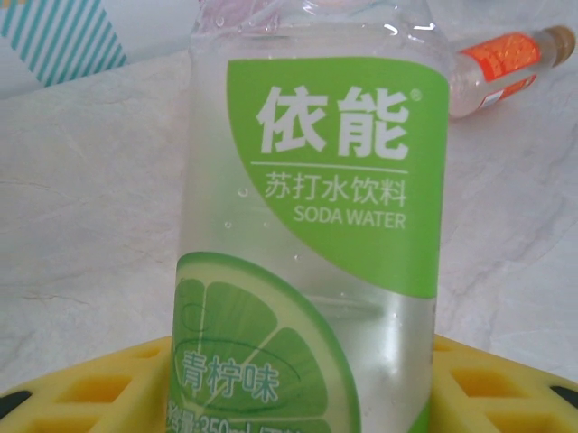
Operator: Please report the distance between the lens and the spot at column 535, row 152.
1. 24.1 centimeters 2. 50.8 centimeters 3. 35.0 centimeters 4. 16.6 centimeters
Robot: 3
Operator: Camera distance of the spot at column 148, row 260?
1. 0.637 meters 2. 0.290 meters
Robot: 2
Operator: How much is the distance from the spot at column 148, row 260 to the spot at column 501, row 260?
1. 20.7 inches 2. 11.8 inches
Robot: 2
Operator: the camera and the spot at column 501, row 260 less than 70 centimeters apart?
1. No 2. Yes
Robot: 2
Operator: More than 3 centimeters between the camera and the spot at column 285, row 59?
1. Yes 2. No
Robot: 1
